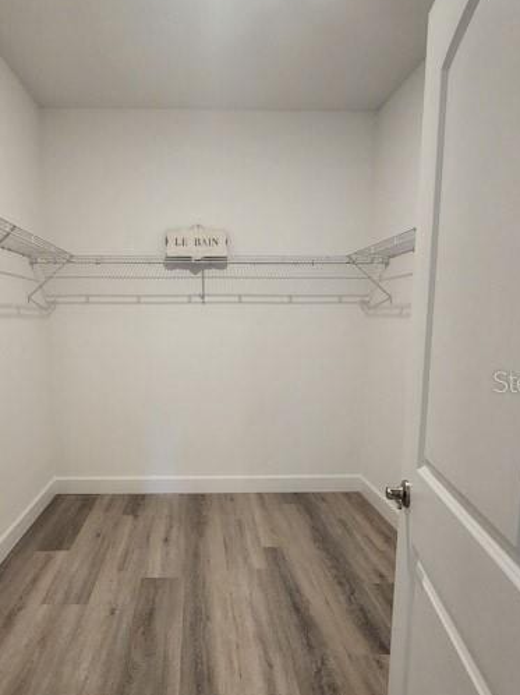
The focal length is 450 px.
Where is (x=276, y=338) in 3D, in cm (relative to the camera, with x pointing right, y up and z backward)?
(9, 5, -318)

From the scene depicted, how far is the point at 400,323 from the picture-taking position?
2755mm

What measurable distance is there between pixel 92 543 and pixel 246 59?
2719mm

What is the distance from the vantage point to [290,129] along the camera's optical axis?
310 cm

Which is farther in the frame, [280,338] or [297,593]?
[280,338]

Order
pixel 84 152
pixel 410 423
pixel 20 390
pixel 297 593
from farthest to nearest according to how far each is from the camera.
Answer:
1. pixel 84 152
2. pixel 20 390
3. pixel 297 593
4. pixel 410 423

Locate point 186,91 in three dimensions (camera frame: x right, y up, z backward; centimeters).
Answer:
(-46, 149, -274)

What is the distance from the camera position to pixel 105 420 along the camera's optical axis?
3048 millimetres

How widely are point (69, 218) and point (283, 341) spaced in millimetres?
1662

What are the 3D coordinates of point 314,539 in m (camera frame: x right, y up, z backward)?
(0.30, -1.12, -2.58)

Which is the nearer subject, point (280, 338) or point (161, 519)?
point (161, 519)

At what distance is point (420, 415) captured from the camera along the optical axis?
1.01m

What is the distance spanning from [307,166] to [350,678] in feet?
9.29

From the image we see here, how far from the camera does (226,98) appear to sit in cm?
286

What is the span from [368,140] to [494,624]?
3.10 m

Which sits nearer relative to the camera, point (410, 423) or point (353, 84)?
point (410, 423)

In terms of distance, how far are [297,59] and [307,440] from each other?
7.52ft

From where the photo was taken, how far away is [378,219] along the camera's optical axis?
3129mm

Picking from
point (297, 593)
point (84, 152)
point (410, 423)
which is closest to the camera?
point (410, 423)

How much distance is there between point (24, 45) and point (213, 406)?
2.28m

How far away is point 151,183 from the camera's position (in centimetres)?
299

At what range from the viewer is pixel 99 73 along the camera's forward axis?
2.50 meters

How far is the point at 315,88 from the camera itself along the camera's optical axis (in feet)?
9.22
